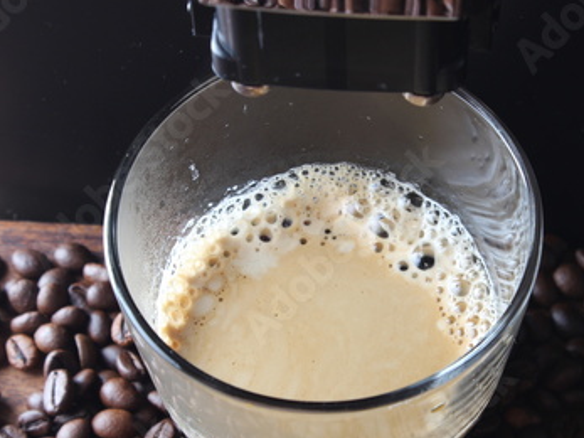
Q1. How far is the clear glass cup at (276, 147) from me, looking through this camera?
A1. roughly 14.0 in

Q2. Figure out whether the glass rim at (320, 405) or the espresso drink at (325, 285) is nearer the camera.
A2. the glass rim

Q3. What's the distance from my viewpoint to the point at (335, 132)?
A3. roughly 13.9 in

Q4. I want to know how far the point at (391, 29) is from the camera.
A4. roughly 10.2 in

